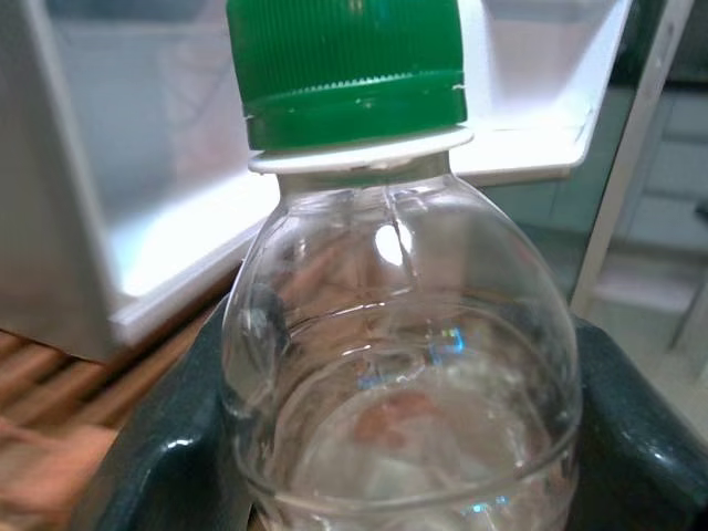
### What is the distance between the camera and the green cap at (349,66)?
0.055 meters

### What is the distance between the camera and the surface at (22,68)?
0.252 meters

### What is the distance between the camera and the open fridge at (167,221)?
0.471 meters

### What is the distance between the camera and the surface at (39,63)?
0.246 meters

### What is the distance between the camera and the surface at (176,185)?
0.563 meters

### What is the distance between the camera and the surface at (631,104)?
1.164 meters

